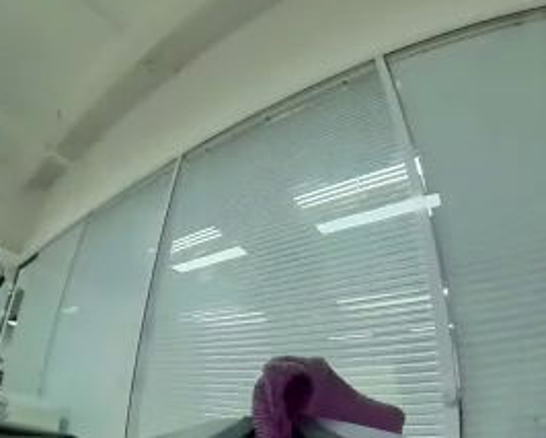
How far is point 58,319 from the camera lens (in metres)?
1.772

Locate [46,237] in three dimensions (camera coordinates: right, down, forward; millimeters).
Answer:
(-2205, 120, 2640)

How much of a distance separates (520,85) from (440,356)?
0.805 metres

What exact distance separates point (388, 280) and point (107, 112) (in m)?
2.767

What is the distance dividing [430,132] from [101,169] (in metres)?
2.369

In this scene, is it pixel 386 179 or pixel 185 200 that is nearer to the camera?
pixel 386 179

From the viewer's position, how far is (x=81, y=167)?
9.250 ft

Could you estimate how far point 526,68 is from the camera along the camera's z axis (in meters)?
0.762

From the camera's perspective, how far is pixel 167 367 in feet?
3.312

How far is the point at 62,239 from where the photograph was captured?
235.6 centimetres

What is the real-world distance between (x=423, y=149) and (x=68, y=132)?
3104 millimetres

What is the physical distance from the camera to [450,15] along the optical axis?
40.70 inches

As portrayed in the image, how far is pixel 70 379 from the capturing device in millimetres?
1379

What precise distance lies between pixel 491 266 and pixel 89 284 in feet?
6.354

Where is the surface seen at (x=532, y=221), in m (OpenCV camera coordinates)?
(0.587, -0.014, 0.587)

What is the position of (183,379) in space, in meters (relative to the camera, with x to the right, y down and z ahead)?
(-0.308, 0.538, 0.943)

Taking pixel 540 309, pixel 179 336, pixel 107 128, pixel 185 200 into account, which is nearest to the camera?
pixel 540 309

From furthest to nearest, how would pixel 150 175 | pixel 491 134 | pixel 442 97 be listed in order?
pixel 150 175, pixel 442 97, pixel 491 134

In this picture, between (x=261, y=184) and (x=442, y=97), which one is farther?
(x=261, y=184)

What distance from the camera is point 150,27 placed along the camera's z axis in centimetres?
197.9

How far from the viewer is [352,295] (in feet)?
2.504

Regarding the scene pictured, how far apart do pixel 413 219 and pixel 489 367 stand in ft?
1.307

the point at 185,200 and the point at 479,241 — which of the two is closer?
the point at 479,241
